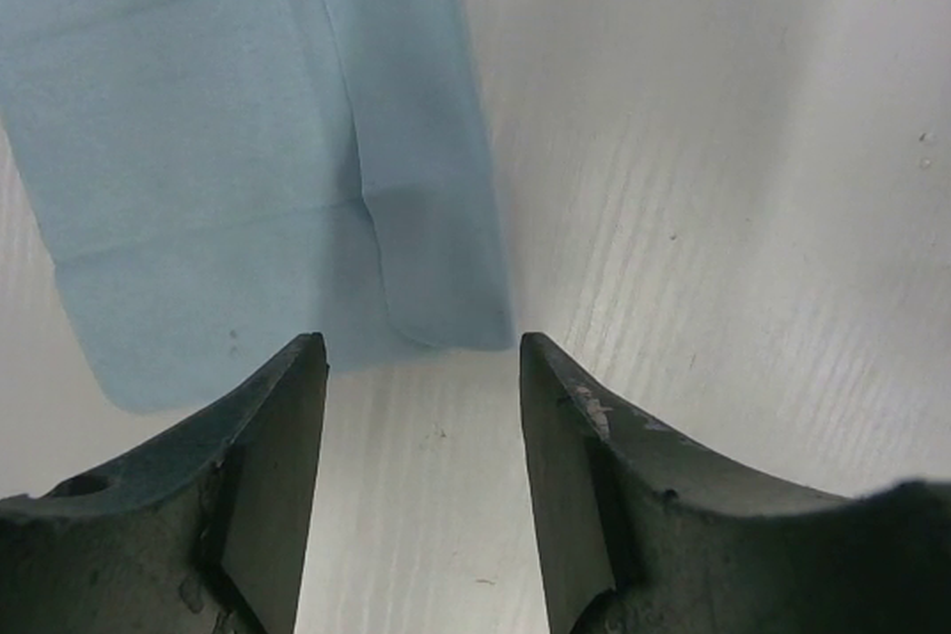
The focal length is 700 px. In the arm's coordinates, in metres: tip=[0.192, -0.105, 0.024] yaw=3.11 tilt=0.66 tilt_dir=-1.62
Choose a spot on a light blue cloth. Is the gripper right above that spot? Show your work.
Light blue cloth: at (215, 20)
Going straight down, the gripper lands at: (418, 327)
Gap right in the image ≈ -0.042 m
Gap up in the image ≈ 0.069 m
Image right, in the arm's axes = (cos(yaw), sin(yaw)) = (cos(3.11), sin(3.11)) = (-1.000, 0.032)
Image up, in the arm's axes = (-sin(yaw), cos(yaw)) = (-0.032, -1.000)
Move = gap right × image right + gap up × image up = -0.042 × (-1.000, 0.032) + 0.069 × (-0.032, -1.000) = (0.040, -0.070) m
New position = tip + move = (0.192, -0.105) + (0.040, -0.070) = (0.232, -0.175) m
Distance to move = √(0.040² + (-0.070)²) = 0.081 m
Lined up (within 0.02 m)? 0.081 ≥ 0.02, so no
